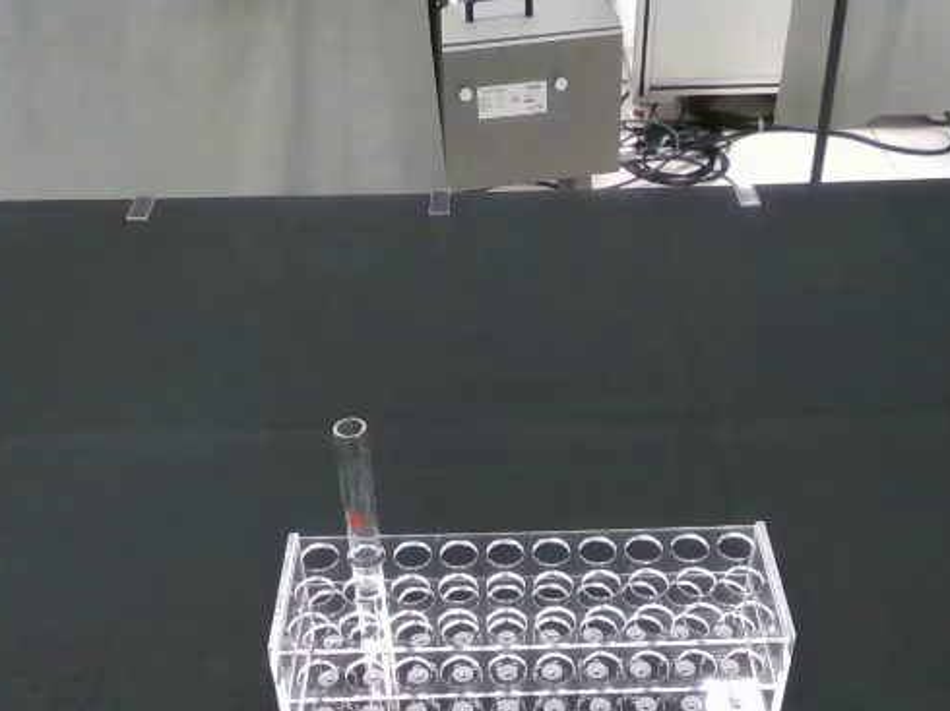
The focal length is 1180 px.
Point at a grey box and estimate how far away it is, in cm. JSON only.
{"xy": [532, 93], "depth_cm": 193.4}
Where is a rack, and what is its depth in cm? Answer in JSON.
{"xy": [528, 636], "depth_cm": 60.4}
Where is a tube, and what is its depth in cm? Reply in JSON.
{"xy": [357, 525], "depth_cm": 58.7}
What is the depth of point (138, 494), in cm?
75.3
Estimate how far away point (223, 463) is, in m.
0.78
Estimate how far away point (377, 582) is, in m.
0.60
